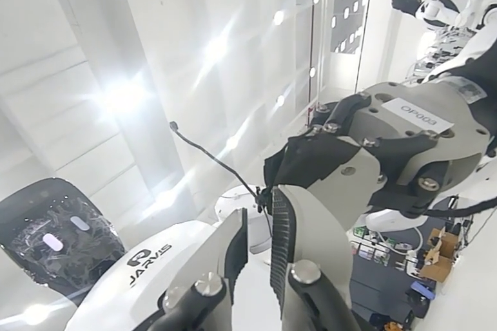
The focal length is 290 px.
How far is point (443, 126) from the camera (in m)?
0.152
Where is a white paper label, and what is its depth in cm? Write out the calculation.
Pixel: (409, 112)
Opposite edges: (388, 101), (445, 130)
Apparent span = sqrt((445 - 388)^2 + (130 - 101)^2) = 64 px
Real span: about 3.3 cm
Depth = focal length * real span / apparent span = 290 * 3.3 / 64 = 15.0 cm
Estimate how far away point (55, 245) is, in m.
0.487
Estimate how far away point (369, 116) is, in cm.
15.6
